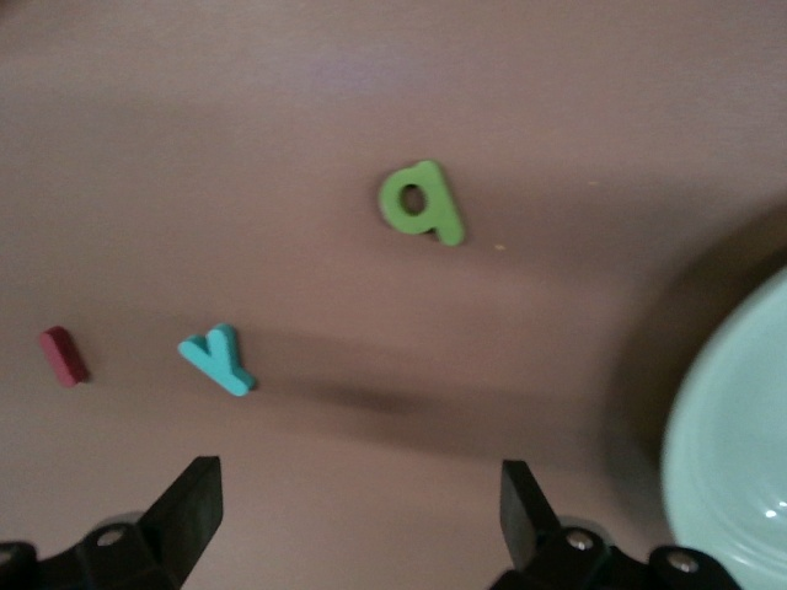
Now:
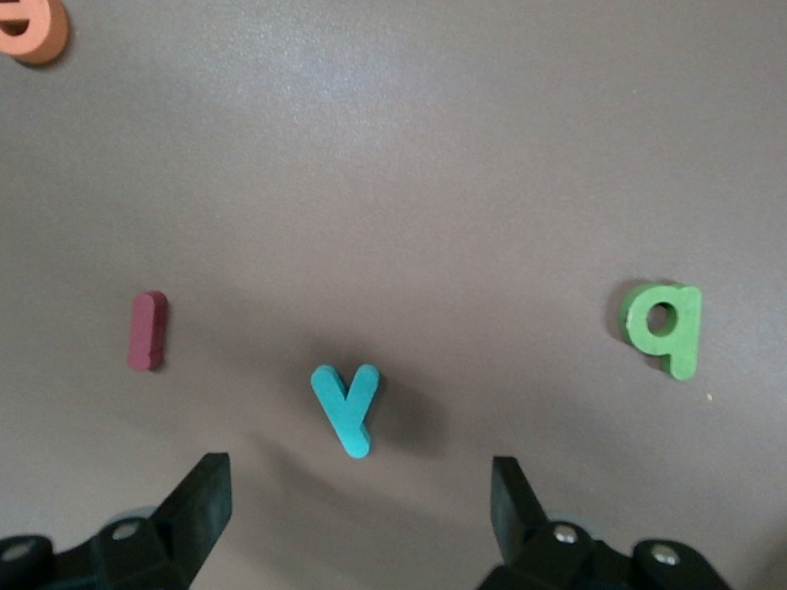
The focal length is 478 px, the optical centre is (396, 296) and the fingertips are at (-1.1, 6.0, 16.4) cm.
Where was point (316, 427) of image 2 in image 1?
[204, 384]
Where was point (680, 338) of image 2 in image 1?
[436, 210]
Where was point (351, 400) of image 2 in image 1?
[215, 356]
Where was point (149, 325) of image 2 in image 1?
[58, 353]
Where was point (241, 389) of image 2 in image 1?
[145, 374]
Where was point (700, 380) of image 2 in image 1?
[480, 237]
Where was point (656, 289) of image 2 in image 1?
[395, 176]
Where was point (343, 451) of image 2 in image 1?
[231, 395]
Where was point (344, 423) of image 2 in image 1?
[220, 374]
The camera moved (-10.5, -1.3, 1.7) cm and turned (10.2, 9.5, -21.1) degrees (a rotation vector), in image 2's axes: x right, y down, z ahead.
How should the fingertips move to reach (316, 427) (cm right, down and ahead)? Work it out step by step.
Same point in image 1: (204, 384)
Lens distortion: small
With the camera's turn undone = (204, 384) rotated by (-10.2, -9.5, 21.1) degrees = (57, 384)
Parallax in x = 57 − 316 = -259 px
Pixels from centre = 57 − 396 = -339 px
Depth = (focal length × move right − pixels from centre × move ahead) / parallax = (478 × (-10.5) − (-339) × 1.7) / (-259) = (-5019 − (-576.3)) / (-259) = -4442.7 / (-259) = 17.2 cm
Right of the camera = (x − centre x) × depth / focal length = (316 − 396) × 17.2 / 478 = -2.9 cm
Down from the camera = (y − centre y) × depth / focal length = (427 − 296) × 17.2 / 478 = 4.7 cm
From the fingertips = (right, down, depth) − fingertips = (-2.9, 4.7, 17.2) − (-1.1, 6.0, 16.4) = (-1.8, -1.3, 0.8) cm
Would closing now pinch that exact spot? maybe
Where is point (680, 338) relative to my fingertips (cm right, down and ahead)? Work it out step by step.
Same point in image 1: (436, 210)
Lens distortion: small
With the camera's turn undone = (436, 210) rotated by (-10.2, -9.5, 21.1) degrees = (371, 300)
Parallax in x = 371 − 680 = -309 px
Pixels from centre = 371 − 396 = -25 px
Depth = (focal length × move right − pixels from centre × move ahead) / parallax = (478 × (-10.5) − (-25) × 1.7) / (-309) = (-5019 − (-42.5)) / (-309) = -4976.5 / (-309) = 16.1 cm
Right of the camera = (x − centre x) × depth / focal length = (680 − 396) × 16.1 / 478 = 9.6 cm
Down from the camera = (y − centre y) × depth / focal length = (338 − 296) × 16.1 / 478 = 1.4 cm
From the fingertips = (right, down, depth) − fingertips = (9.6, 1.4, 16.1) − (-1.1, 6.0, 16.4) = (10.7, -4.6, -0.3) cm
Would closing now pinch that exact spot? no
